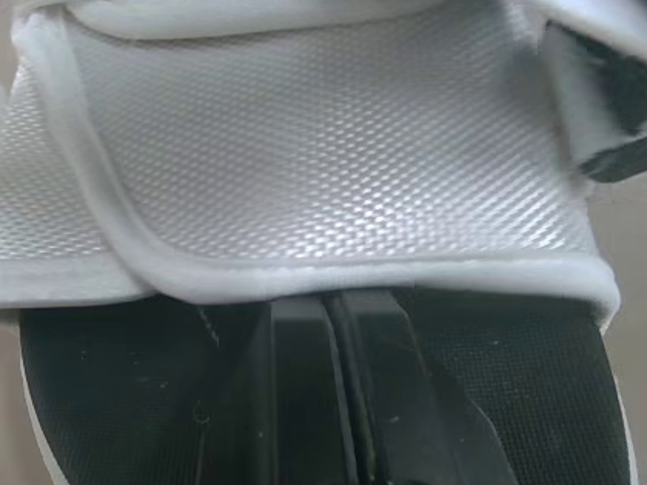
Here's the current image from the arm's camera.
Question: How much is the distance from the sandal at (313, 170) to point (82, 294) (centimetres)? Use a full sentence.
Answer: Point (82, 294) lies at a distance from the sandal at (313, 170) of about 4 cm.

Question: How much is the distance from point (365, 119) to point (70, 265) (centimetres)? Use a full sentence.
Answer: Point (70, 265) lies at a distance from point (365, 119) of about 5 cm.

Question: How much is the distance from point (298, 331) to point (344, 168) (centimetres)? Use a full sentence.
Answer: Point (344, 168) lies at a distance from point (298, 331) of about 3 cm.

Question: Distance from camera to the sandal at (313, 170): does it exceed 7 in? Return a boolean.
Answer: false

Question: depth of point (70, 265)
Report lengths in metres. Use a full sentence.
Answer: Seen from the camera, point (70, 265) lies at a depth of 0.09 m.

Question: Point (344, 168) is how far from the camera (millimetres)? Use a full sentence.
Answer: Relative to the camera, point (344, 168) sits at a depth of 93 mm.

